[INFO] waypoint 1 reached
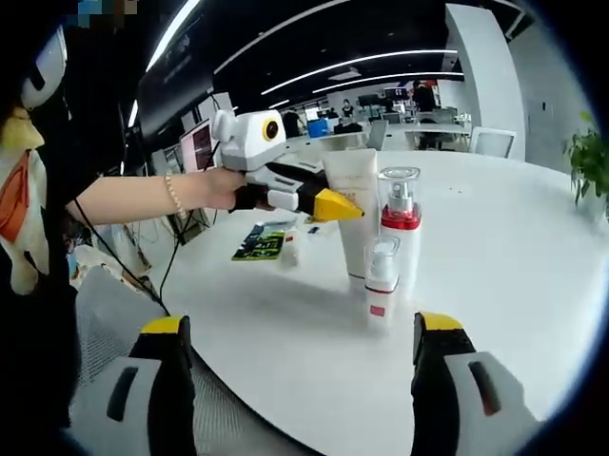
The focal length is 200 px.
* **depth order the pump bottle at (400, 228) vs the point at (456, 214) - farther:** point at (456, 214)
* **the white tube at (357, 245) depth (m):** 0.224
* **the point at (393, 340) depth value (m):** 0.184
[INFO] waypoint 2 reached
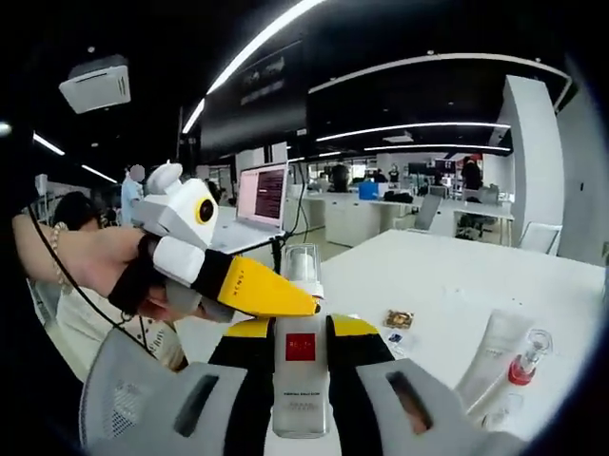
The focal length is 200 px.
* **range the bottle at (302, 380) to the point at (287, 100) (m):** 0.623
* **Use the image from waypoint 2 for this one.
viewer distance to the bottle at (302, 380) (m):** 0.078
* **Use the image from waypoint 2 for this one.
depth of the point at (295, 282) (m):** 0.120
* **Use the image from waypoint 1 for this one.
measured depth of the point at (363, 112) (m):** 5.015
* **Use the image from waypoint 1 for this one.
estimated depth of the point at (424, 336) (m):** 0.069
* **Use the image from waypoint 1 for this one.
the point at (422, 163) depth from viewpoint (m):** 0.684
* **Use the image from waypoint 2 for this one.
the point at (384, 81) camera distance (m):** 2.390
